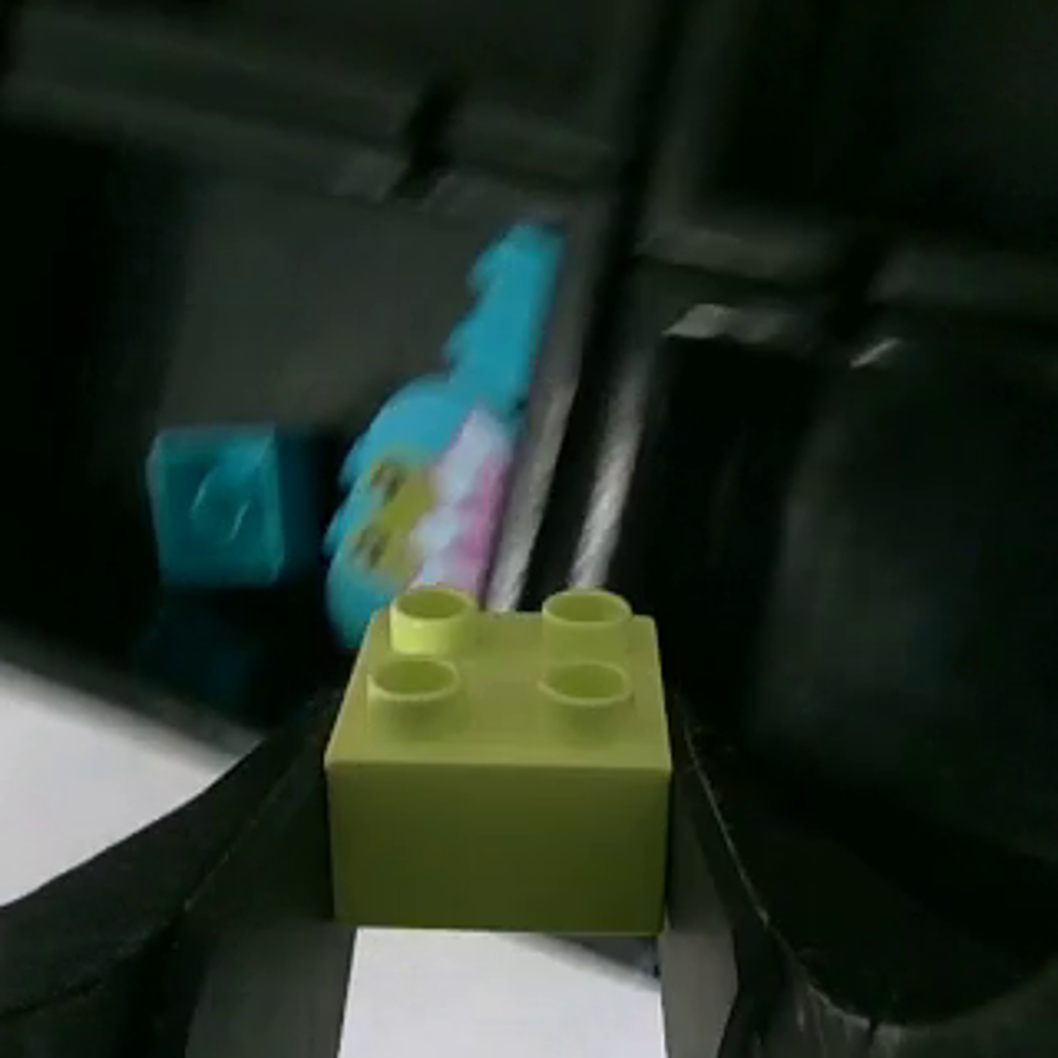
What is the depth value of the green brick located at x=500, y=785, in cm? 11.8
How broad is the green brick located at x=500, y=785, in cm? 3.2
